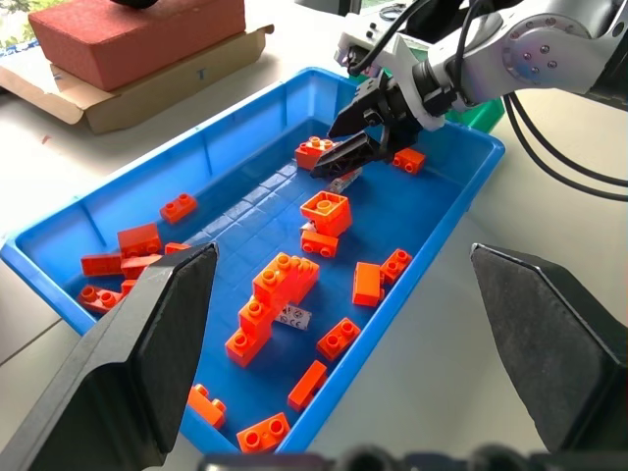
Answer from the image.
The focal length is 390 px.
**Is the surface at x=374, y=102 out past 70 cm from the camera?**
no

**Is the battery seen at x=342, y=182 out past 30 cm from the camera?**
yes

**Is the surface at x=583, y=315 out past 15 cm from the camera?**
no

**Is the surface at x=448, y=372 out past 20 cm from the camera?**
yes

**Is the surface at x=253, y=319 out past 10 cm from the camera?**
yes

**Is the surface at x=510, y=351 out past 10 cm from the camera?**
no

